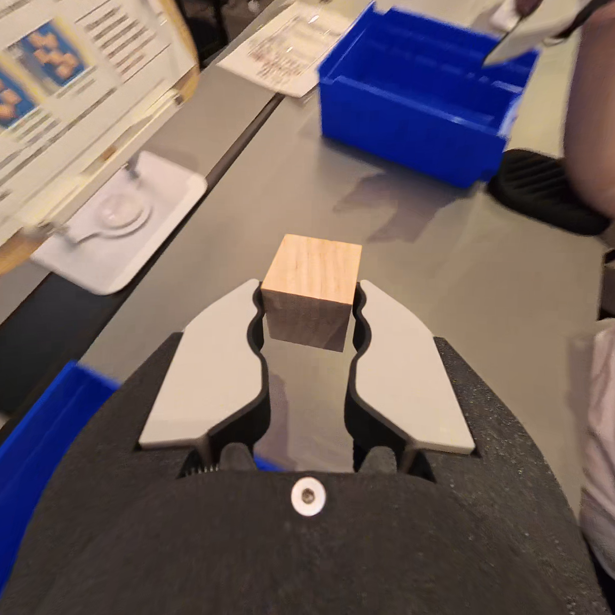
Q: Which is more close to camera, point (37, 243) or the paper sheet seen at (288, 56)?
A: Point (37, 243).
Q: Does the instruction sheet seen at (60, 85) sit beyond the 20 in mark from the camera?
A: No.
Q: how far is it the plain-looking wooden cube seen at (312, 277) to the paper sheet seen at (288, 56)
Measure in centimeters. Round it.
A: Approx. 66 cm.
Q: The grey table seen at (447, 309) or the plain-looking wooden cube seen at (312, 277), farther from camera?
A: The grey table.
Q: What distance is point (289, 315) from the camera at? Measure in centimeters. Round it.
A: Approx. 13 cm.
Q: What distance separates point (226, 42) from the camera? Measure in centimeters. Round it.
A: Approx. 82 cm.
